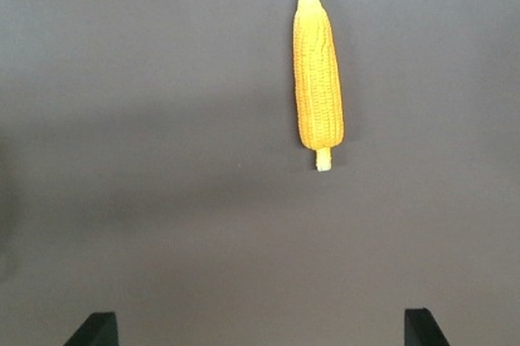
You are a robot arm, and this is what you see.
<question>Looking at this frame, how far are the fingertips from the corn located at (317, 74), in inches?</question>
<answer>15.3 in</answer>
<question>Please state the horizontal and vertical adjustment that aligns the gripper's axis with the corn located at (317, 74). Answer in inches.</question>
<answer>right: 1.5 in, up: 3.4 in</answer>
